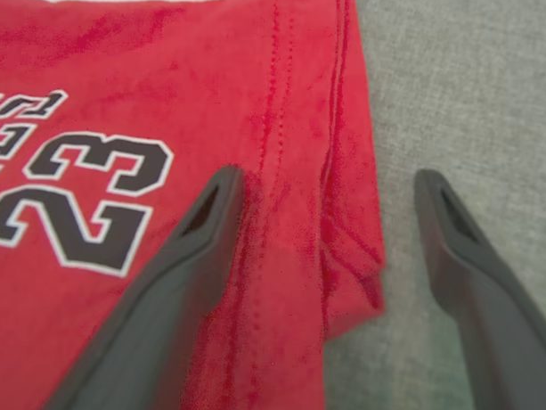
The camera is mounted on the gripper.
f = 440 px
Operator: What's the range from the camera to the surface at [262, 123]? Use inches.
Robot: 4.3
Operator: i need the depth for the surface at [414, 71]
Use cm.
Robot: 11.6
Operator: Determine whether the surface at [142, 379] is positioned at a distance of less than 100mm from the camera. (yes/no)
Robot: yes
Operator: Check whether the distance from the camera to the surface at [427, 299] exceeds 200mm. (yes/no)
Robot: no
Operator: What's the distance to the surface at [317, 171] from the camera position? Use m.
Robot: 0.103
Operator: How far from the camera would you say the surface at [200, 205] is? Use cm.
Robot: 9.2
